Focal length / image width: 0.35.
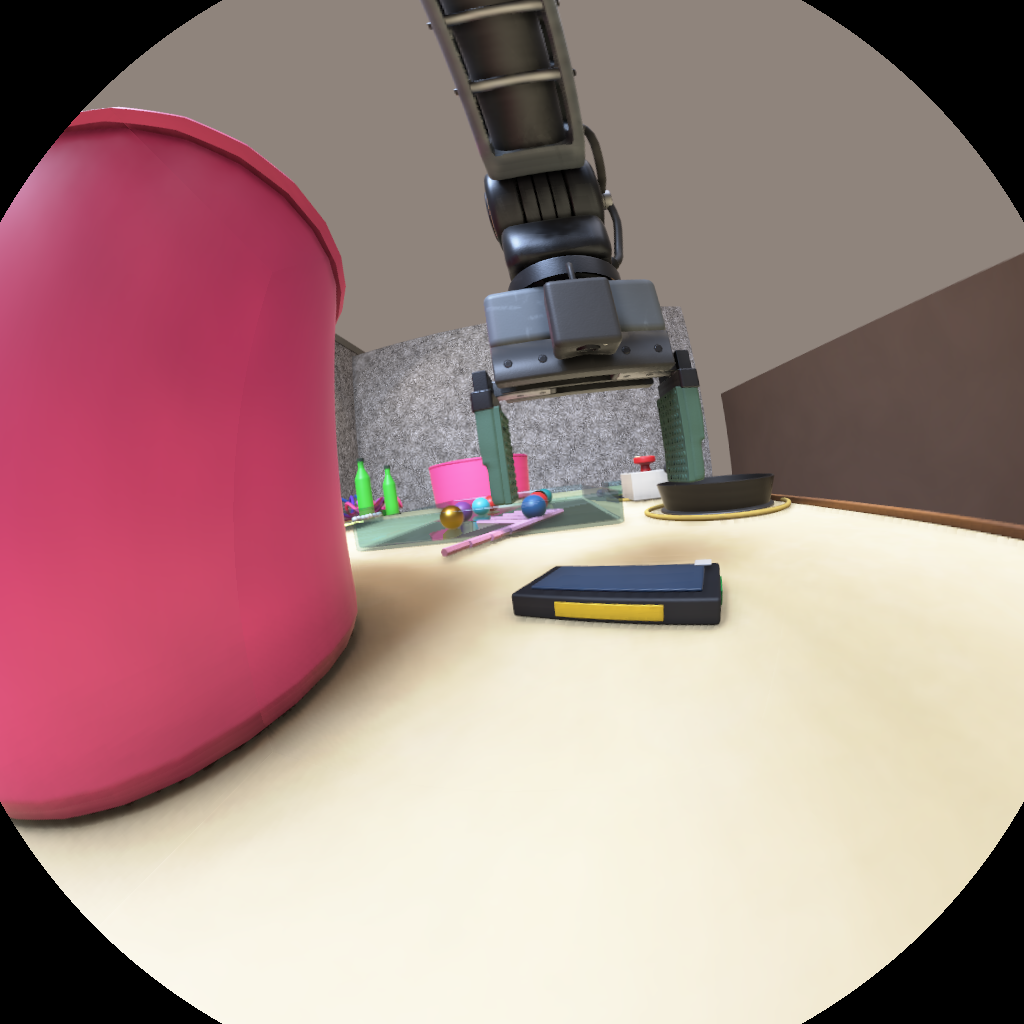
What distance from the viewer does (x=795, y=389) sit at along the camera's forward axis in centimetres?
161.3

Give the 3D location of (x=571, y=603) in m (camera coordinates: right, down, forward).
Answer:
(0.030, 0.046, 0.172)

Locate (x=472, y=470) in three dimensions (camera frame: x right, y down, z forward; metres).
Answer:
(-0.151, -0.159, 1.348)

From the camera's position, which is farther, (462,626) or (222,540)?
(462,626)

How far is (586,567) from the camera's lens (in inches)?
8.53

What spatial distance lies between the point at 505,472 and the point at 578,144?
0.653 ft

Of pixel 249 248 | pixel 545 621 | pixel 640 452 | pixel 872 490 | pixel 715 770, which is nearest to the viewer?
pixel 715 770

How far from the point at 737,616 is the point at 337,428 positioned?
2762 mm

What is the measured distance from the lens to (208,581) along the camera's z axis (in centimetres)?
7.7

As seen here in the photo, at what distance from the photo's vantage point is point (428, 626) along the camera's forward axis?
0.627 feet

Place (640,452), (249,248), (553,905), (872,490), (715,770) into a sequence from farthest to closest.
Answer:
(640,452)
(872,490)
(249,248)
(715,770)
(553,905)

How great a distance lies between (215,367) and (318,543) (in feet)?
0.286

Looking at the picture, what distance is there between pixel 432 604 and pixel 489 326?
0.177 meters

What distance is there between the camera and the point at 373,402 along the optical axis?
2653 millimetres

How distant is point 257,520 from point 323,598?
0.170 ft

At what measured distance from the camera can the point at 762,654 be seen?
10.3cm

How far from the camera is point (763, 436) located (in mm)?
2103

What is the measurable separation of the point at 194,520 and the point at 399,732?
0.300 ft

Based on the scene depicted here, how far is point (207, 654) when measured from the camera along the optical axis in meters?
0.071

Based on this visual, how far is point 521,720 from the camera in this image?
99mm

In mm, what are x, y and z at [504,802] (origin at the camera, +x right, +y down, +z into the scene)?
(-2, 69, 65)

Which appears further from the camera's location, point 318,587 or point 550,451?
point 550,451

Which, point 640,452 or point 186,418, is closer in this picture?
point 186,418
